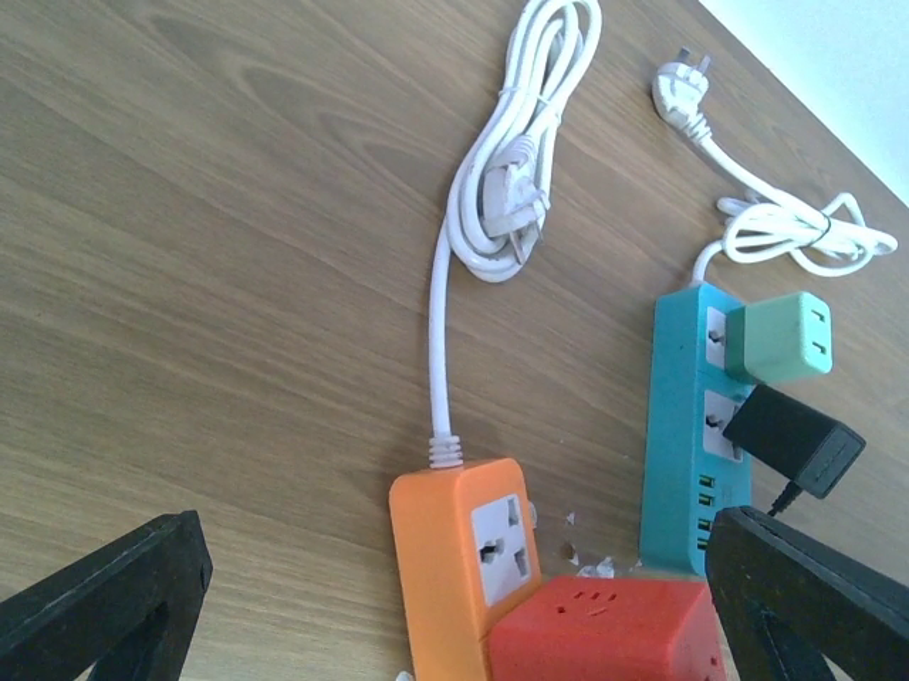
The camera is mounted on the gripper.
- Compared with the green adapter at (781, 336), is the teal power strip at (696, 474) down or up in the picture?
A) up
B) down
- B
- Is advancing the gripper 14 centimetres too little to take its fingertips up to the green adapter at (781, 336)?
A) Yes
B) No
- A
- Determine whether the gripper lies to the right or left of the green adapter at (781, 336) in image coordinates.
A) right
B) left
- B
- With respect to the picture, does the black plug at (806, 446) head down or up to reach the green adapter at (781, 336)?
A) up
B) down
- A
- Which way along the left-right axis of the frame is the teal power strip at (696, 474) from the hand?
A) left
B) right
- B
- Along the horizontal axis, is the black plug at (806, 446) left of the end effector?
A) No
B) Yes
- A
